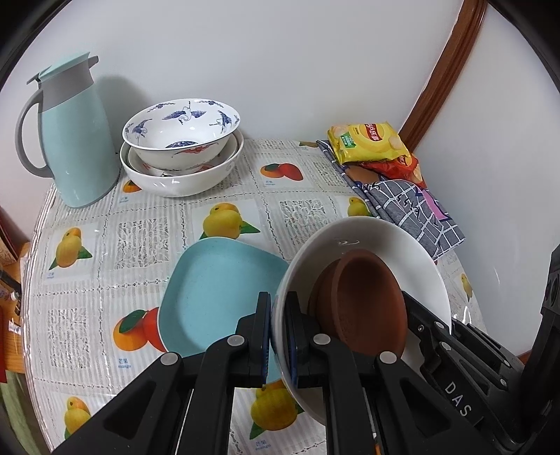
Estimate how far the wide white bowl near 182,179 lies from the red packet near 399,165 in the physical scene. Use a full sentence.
The actual distance between the red packet near 399,165 and the wide white bowl near 182,179 is close to 48.2 cm.
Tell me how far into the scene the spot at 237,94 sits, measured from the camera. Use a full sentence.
The spot at 237,94 lies at roughly 34.4 cm from the camera.
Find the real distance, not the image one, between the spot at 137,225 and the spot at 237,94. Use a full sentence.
The actual distance between the spot at 137,225 and the spot at 237,94 is close to 30.6 cm.
